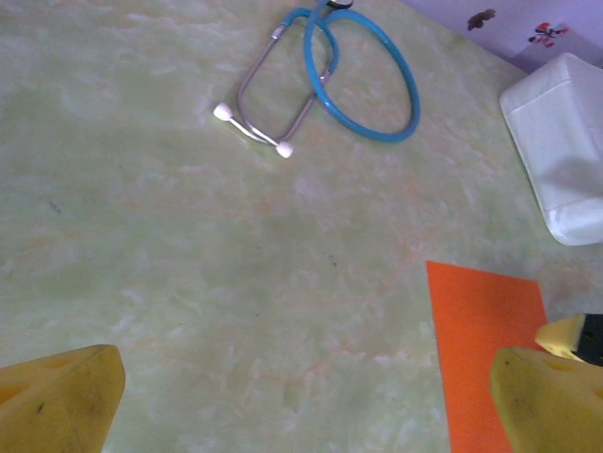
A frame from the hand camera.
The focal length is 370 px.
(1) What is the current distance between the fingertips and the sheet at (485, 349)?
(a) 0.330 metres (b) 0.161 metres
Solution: a
